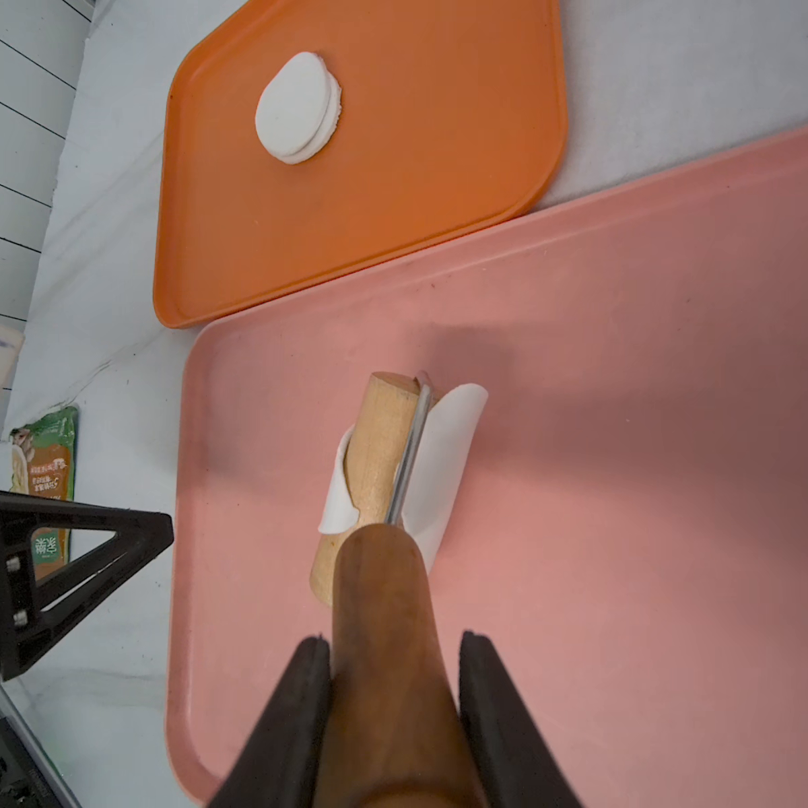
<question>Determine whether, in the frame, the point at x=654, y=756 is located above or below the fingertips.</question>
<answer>below</answer>
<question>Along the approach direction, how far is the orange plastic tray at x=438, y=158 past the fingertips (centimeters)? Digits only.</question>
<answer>20.5</answer>
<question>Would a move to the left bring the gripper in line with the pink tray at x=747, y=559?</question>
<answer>no</answer>
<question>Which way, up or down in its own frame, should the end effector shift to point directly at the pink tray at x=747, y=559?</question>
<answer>down</answer>
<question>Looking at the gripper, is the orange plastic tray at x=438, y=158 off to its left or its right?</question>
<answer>right</answer>
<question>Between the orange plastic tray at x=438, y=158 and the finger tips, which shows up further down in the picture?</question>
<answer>the finger tips</answer>
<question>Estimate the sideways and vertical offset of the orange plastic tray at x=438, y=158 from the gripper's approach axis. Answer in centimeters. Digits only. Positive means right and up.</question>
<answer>1.9, 9.0</answer>
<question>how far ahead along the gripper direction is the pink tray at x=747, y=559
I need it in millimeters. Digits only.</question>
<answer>53</answer>
